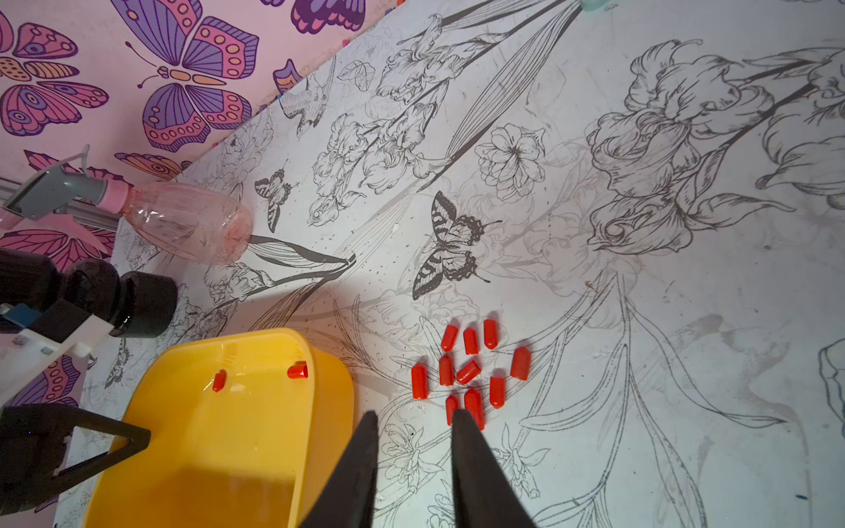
The lateral correction needed for the screw protection sleeves at (x=469, y=370) is to the right.
Counting only the direction the gripper points, the screw protection sleeves at (x=469, y=370) are ahead of the jaw tips by nine centimetres.
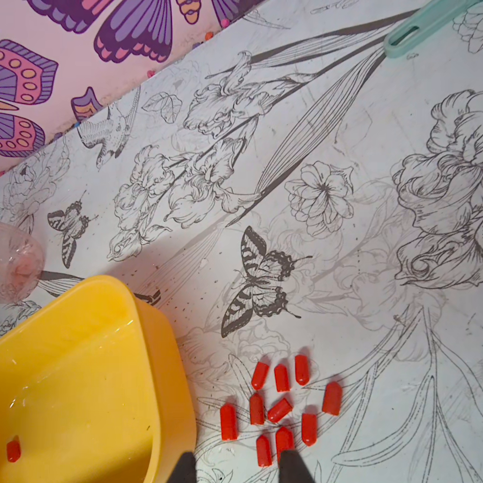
The lateral correction needed for the box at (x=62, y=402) is to the left.
Counting only the direction the gripper points, the box is ahead of the jaw tips by seventeen centimetres.
